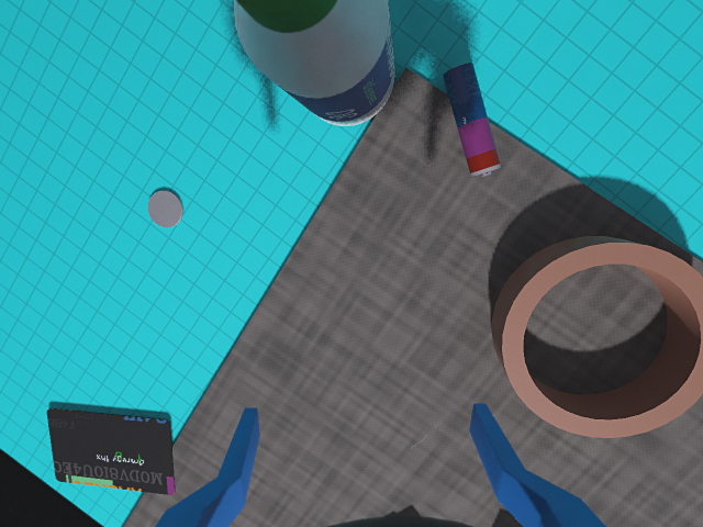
1. Estimate how far from the lens the point at column 276, row 100 is.
21.3 cm
2. From where this photo was taken, how far away is the bottle at pixel column 323, row 53?
11.7 cm
3. Compared with the point at column 116, row 115, is the card at pixel column 112, row 450 closer to the camera?
no
4. Which object has the greater depth, the point at column 657, row 112 or the coin at pixel column 165, row 209?
the coin at pixel column 165, row 209
5. What is the distance between the point at column 223, row 60 and the bottle at pixel column 323, row 53, measured point to point?
12.2 cm
6. Estimate how far from the lens the battery at pixel column 471, row 120 is.
18.7 cm
7. What's the range from the camera to the point at column 441, row 253?
21.4 cm
